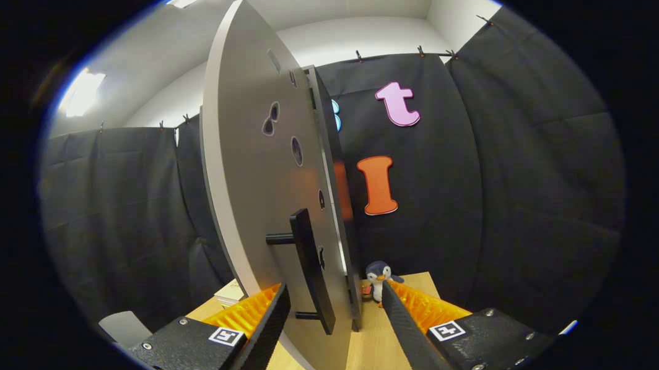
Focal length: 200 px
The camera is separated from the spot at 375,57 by 34.3 inches.
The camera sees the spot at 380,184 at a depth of 34.8 inches.
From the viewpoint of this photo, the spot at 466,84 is 29.3 inches away.
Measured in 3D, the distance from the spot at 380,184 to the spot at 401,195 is 4.3 inches.
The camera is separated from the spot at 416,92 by 32.7 inches.
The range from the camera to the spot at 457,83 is 30.3 inches.
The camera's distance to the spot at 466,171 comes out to 30.6 inches.
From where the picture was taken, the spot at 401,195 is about 33.8 inches away.
